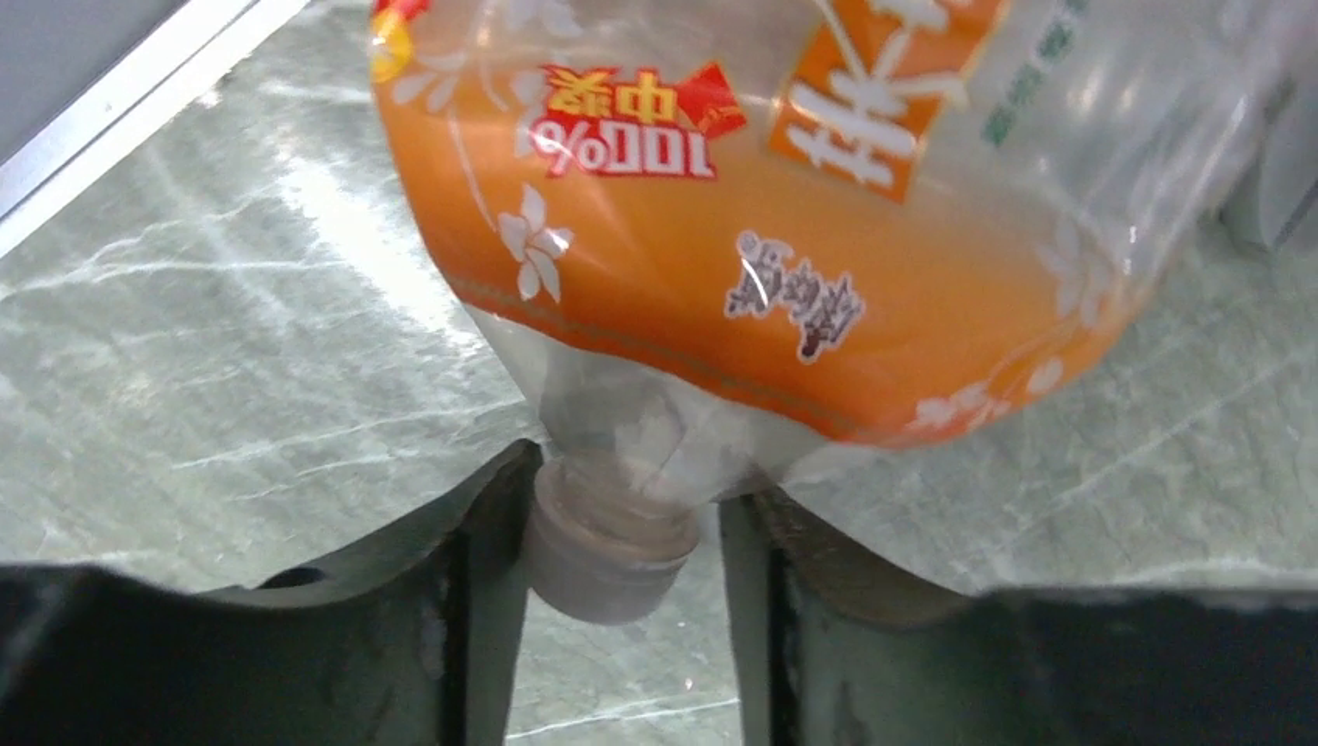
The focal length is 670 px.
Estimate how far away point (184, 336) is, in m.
0.15
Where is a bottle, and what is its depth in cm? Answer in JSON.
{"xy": [802, 218], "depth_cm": 7.6}
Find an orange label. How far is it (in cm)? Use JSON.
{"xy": [880, 70], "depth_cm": 7.3}
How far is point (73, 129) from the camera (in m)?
0.13
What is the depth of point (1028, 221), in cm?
7.9
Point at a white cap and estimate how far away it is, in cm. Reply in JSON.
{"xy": [602, 568], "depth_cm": 11.4}
